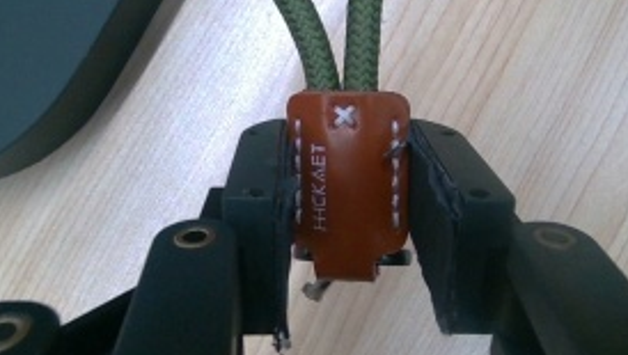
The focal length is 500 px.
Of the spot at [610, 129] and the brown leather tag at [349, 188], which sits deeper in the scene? the spot at [610, 129]
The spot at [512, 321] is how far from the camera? approx. 76 mm
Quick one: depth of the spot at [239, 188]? approx. 82 mm
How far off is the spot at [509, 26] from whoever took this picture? approx. 187 mm
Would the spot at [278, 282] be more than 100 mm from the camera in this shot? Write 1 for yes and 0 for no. 0
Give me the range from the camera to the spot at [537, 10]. approx. 187 mm
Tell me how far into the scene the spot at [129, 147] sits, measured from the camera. approx. 191 mm
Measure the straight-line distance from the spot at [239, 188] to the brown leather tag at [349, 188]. approx. 24 mm
